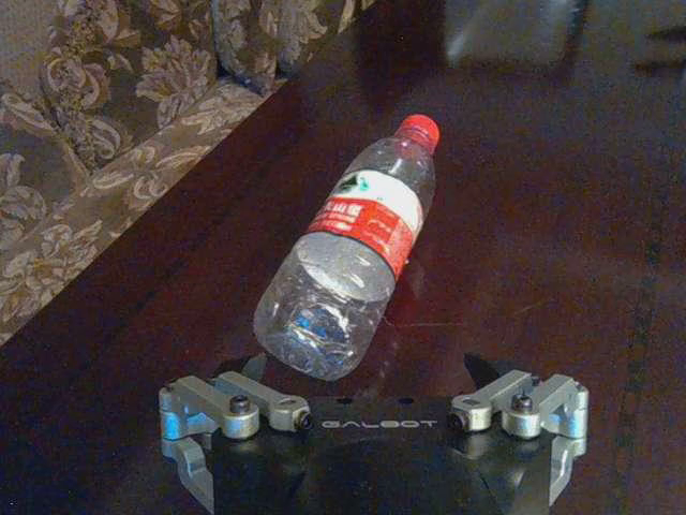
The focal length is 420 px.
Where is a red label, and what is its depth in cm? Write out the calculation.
Location: (366, 220)
Endpoints: (324, 207), (408, 251)
Apparent span = √((408 - 324)² + (251 - 207)²) = 95 px
Real span ≈ 5.7 cm
Depth = focal length × real span / apparent span = 420 × 5.7 / 95 = 25.2 cm
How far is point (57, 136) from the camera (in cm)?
110.4
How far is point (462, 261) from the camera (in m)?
0.29
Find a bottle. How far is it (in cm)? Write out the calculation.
Location: (323, 305)
Endpoints: (314, 219), (403, 263)
Apparent span = √((403 - 314)² + (263 - 219)²) = 99 px
Real span ≈ 5.8 cm
Depth = focal length × real span / apparent span = 420 × 5.8 / 99 = 24.6 cm
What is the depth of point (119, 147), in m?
1.17
